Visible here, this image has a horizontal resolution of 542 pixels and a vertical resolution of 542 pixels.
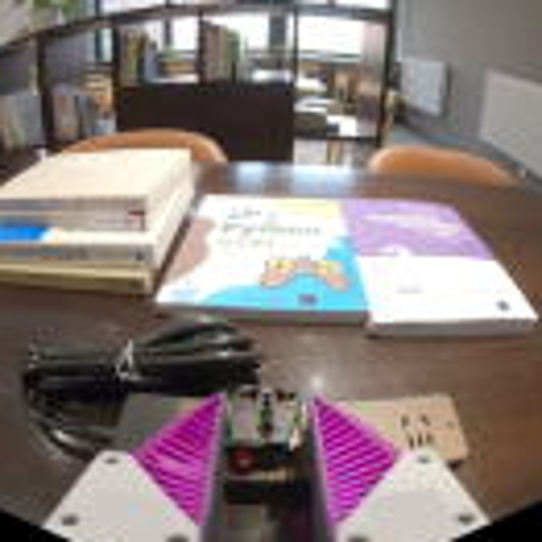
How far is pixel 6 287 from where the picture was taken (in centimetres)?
34.1

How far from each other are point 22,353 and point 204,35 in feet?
4.561

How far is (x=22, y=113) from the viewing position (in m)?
1.421

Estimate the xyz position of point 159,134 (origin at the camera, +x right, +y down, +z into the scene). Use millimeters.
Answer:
(-256, -314, 765)

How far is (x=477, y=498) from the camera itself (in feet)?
0.574

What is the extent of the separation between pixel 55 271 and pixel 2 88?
6.102ft

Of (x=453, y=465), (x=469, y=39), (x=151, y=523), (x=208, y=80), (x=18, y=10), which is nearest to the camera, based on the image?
(x=151, y=523)

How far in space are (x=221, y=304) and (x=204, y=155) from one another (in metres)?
0.523

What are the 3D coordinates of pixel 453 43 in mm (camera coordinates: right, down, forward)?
(2129, -2594, 3149)

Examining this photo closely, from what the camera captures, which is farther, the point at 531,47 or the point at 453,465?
the point at 531,47

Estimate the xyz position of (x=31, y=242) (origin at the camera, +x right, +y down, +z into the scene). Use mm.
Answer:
(-260, -30, 330)

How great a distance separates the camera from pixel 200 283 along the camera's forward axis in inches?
13.66

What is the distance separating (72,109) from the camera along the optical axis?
1.403 m

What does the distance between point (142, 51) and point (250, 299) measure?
1466 millimetres

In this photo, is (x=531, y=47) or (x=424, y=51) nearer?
(x=531, y=47)

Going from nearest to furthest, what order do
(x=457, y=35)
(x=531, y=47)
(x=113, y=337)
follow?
(x=113, y=337), (x=531, y=47), (x=457, y=35)

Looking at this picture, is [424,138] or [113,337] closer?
[113,337]

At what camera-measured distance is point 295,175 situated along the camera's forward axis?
63.9 cm

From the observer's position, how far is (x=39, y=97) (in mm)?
1293

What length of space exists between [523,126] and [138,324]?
10.279 feet

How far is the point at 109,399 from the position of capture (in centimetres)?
24.3

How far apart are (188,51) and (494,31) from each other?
4045 millimetres

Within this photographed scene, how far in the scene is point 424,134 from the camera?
14.065 ft
